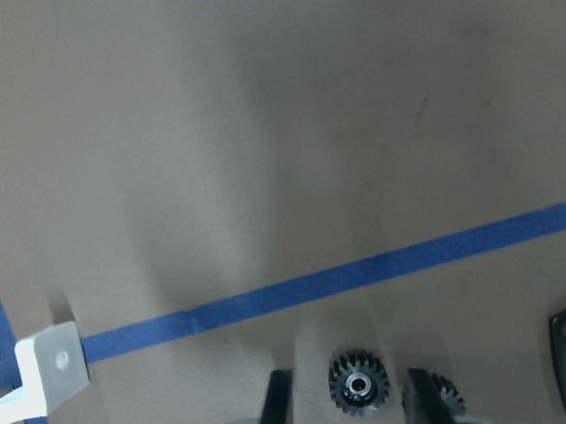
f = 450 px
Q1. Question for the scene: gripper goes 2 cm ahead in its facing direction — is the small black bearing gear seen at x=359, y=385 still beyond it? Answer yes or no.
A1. No.

